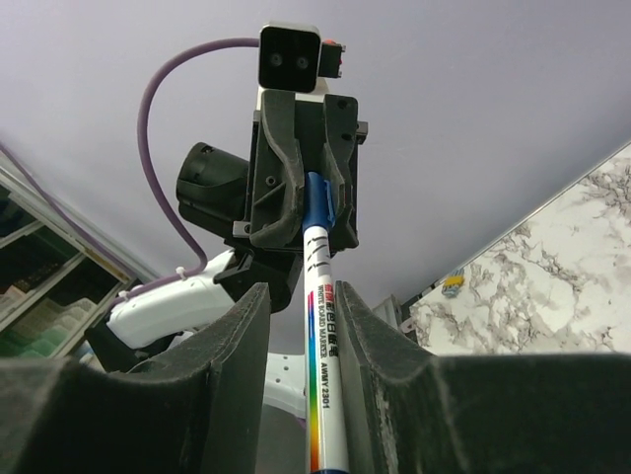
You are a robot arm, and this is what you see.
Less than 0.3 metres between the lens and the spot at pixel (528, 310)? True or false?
False.

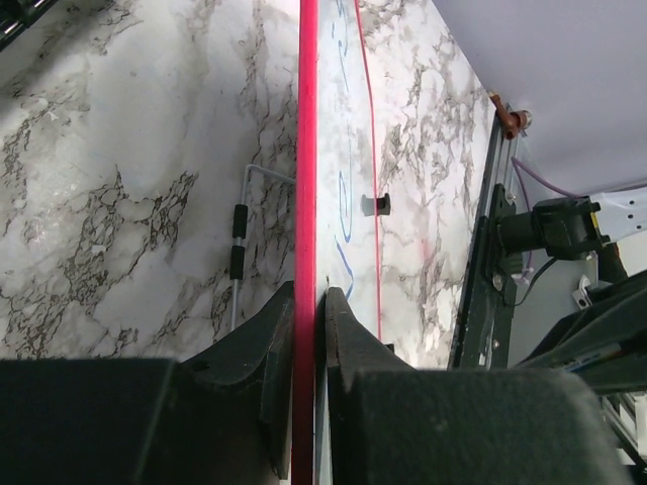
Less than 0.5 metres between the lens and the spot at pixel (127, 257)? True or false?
True.

